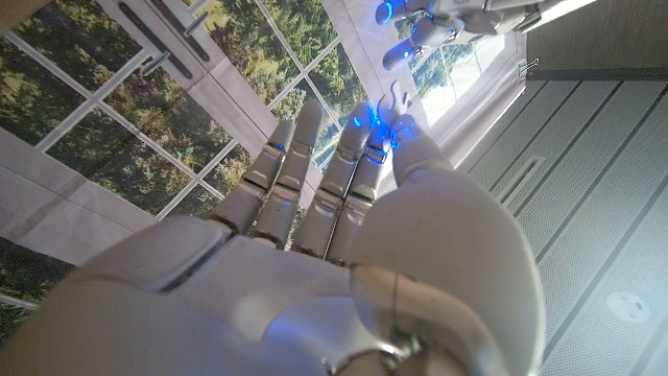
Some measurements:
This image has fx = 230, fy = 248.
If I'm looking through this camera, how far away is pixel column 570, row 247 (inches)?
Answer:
44.9
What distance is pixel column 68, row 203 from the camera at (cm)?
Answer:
42.8
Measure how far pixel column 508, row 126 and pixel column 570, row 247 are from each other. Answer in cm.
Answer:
92.2
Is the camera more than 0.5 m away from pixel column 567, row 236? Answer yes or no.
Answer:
yes
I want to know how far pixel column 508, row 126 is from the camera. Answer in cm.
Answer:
172.4
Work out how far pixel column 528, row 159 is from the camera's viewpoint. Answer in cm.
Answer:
150.3
